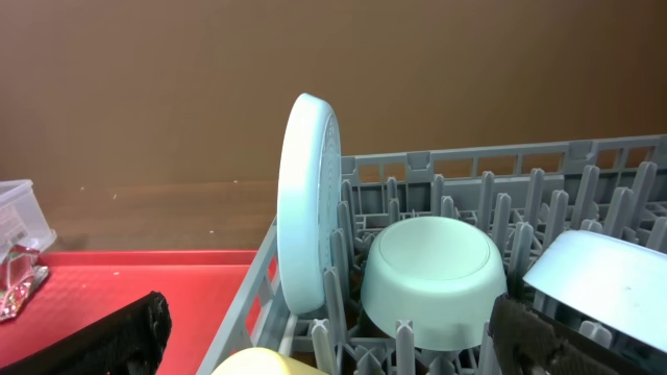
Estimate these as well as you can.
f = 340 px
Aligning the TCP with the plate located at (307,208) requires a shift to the left.
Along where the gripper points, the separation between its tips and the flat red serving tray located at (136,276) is 26.7 centimeters.
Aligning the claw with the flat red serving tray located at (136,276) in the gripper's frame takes 24.9 centimeters to the left and 21.0 centimeters down.
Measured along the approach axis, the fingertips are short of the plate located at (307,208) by 10.7 centimeters.
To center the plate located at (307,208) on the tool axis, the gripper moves 1.4 centimeters to the left and 2.5 centimeters down.
